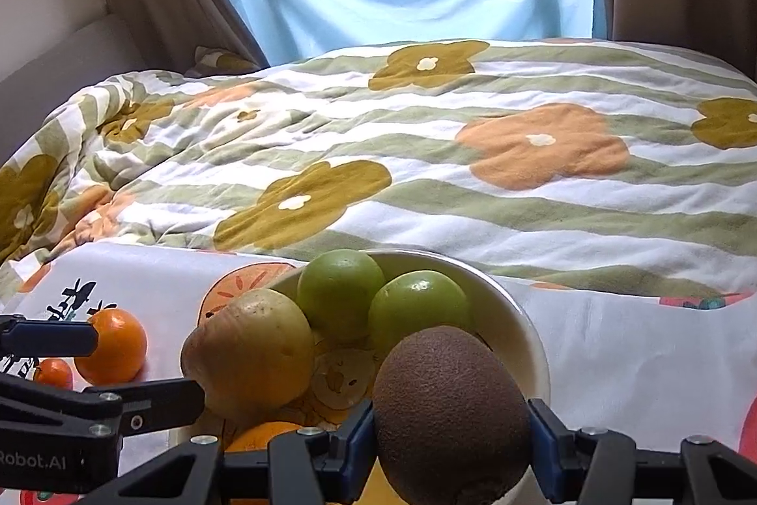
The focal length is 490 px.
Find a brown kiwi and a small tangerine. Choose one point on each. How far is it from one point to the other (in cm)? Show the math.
Brown kiwi: at (451, 418), depth ≈ 11.6 cm
Small tangerine: at (54, 374), depth ≈ 28.5 cm
Difference across the image ≈ 31.1 cm
Depth difference = 28.5 - 11.6 = 16.9 cm
Straight-line distance = √(difference across the image² + depth difference²) = √(31.1² + 16.9²) = 35.4 cm
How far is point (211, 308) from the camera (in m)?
0.34
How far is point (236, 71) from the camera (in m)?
1.51
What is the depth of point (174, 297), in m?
0.36
